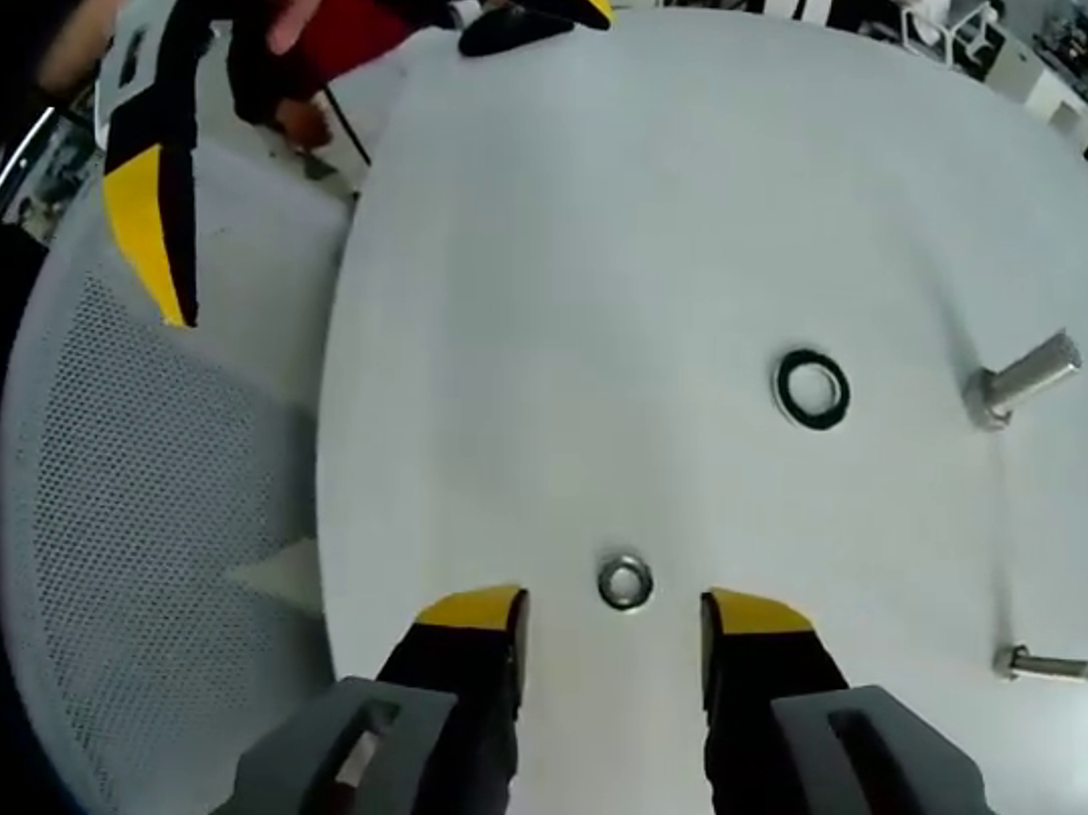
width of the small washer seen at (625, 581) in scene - 0.02 m.
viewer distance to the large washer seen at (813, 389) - 0.15 m.
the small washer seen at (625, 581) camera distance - 0.13 m.
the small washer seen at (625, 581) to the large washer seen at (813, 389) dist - 0.10 m.
